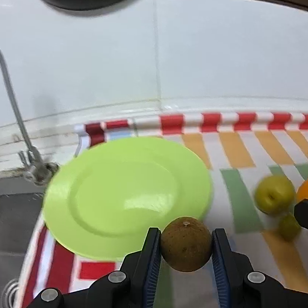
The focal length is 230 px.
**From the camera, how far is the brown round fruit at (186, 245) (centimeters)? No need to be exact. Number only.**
11

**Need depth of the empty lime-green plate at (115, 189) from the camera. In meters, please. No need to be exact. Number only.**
0.30

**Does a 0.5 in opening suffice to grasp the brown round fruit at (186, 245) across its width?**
Nope.

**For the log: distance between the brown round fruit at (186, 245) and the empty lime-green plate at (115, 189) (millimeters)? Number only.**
217

